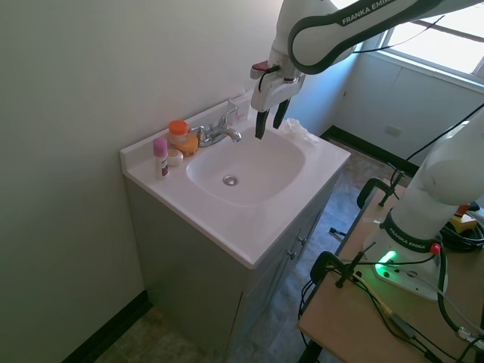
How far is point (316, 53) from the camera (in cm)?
54.1
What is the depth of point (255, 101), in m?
0.693
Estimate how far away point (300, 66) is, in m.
0.576
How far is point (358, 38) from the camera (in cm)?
50.9
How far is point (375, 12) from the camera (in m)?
0.483
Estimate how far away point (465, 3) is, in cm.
47.1
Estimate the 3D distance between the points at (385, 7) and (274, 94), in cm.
28.7
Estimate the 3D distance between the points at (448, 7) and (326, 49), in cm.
19.2
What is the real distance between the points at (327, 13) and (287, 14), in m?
0.079
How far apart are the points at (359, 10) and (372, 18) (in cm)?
2.5
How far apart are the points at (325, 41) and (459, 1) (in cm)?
20.4
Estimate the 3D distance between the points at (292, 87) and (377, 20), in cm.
29.7
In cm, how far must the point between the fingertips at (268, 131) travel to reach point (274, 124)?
4.0
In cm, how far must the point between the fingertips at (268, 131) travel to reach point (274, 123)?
4.1
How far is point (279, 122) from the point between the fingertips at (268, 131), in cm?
4.5
